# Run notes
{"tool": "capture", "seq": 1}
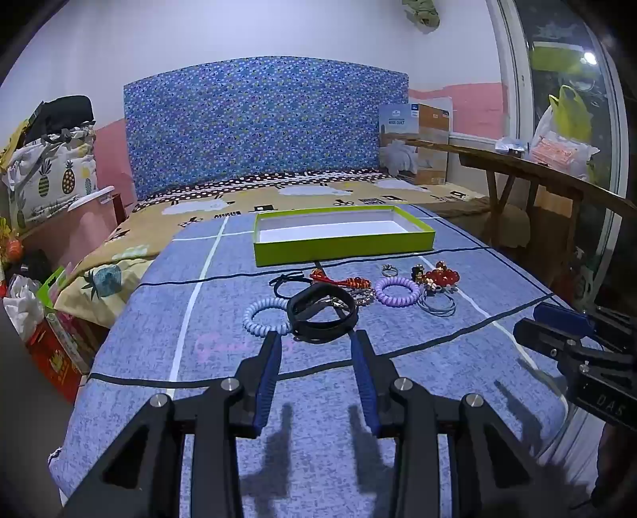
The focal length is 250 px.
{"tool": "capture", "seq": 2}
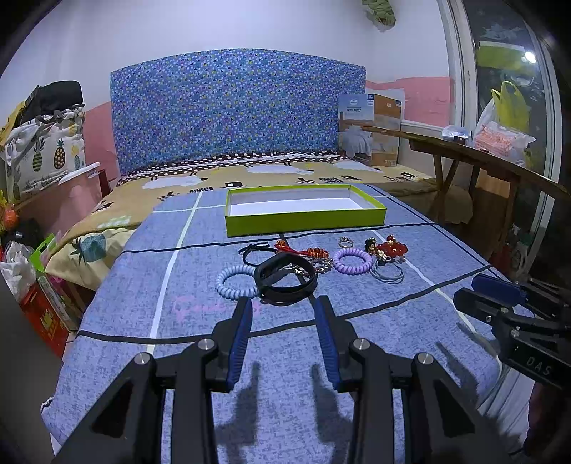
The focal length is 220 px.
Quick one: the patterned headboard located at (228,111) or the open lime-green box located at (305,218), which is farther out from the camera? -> The patterned headboard lies farther out.
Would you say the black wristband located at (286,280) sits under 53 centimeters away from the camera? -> Yes.
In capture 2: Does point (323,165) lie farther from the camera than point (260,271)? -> Yes.
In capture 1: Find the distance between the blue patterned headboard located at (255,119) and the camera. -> The depth is 124.6 centimeters.
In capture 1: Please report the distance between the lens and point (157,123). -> Looks like 104.3 centimeters.
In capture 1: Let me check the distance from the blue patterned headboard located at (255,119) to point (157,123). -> The distance is about 62.5 centimeters.
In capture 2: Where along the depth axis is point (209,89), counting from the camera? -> That's 113.8 centimeters.
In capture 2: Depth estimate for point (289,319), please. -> Its depth is about 18.9 centimeters.
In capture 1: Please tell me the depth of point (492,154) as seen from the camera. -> The camera is 42.7 centimeters from point (492,154).
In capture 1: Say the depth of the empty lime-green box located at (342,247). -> I'd say 33.6 centimeters.
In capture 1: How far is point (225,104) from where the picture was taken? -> Roughly 113.6 centimeters from the viewpoint.
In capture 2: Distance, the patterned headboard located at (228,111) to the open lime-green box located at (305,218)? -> approx 132.9 centimeters
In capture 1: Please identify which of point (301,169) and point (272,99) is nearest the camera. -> Closer: point (272,99)
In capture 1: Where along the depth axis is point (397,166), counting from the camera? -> The depth is 141.6 centimeters.
